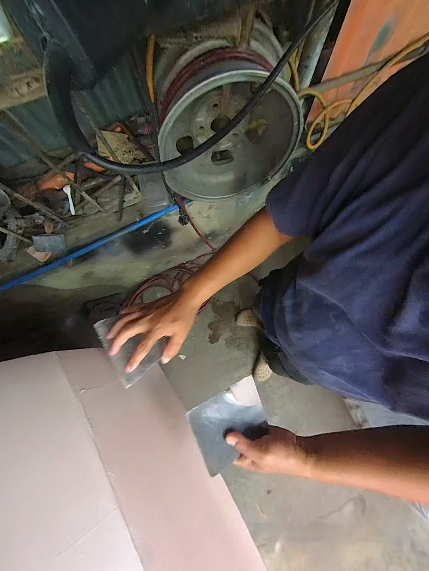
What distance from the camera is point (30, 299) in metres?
1.22

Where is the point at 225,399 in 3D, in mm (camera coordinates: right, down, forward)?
(20, 205, 357)

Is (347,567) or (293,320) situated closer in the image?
(293,320)

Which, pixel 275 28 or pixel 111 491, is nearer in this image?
pixel 111 491

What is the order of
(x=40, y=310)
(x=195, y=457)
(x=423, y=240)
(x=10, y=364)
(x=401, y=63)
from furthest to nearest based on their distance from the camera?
(x=40, y=310) > (x=401, y=63) > (x=195, y=457) > (x=10, y=364) > (x=423, y=240)

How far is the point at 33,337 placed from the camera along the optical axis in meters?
1.32

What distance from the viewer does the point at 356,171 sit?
8.26 inches

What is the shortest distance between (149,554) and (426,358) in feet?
1.35

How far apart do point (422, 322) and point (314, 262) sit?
5.72 inches

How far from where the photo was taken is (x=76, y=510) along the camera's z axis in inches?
9.72

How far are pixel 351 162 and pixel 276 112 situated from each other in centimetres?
53.3

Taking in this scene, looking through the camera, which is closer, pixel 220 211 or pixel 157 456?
pixel 157 456

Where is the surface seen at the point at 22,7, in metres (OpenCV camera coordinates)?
(-0.105, -0.153, 0.109)

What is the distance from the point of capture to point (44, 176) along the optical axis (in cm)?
76.2

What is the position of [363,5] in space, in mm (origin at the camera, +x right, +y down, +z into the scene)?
(385, -721, 513)

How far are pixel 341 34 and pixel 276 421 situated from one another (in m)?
1.81

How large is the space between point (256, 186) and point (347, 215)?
0.57m

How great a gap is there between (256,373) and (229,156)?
1278 millimetres

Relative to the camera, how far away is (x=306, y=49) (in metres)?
0.57

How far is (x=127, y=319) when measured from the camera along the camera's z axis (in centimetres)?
37.1

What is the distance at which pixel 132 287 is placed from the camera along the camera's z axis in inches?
60.11

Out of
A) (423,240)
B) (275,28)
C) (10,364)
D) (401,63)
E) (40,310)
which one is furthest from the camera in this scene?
(40,310)

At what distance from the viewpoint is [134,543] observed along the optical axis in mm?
253
